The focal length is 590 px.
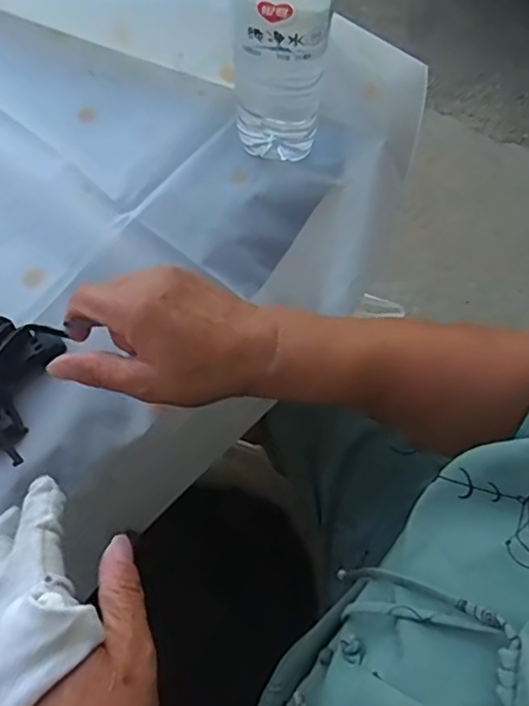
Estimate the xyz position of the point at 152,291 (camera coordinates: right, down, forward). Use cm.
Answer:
(-6.0, -3.3, 31.5)

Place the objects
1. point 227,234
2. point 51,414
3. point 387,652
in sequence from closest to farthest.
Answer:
1. point 387,652
2. point 51,414
3. point 227,234

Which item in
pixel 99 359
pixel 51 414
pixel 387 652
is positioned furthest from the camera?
pixel 51 414

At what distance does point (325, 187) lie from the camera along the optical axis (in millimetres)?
446

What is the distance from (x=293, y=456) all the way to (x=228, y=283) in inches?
7.33

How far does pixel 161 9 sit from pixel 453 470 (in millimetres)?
393

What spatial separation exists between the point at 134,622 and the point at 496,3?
148.0 centimetres

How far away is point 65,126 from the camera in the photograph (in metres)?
0.46

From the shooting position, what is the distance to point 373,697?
0.895 feet

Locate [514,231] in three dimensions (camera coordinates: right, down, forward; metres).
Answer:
(0.449, -0.220, 1.066)

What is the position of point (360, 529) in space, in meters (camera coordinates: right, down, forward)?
(0.075, 0.138, 0.475)

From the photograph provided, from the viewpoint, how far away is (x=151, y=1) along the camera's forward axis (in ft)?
1.45

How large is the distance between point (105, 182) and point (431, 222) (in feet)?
2.52

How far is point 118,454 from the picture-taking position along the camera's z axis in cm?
38.6

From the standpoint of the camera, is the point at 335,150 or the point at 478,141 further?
the point at 478,141

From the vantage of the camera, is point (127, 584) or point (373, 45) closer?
point (127, 584)

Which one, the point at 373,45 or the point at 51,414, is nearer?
the point at 51,414

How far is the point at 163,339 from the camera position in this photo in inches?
12.29

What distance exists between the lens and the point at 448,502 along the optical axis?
0.32 metres

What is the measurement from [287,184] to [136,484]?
0.24 m

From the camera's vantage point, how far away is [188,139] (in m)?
0.46

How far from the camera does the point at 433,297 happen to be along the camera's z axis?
101.6 cm

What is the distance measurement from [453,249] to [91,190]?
775mm
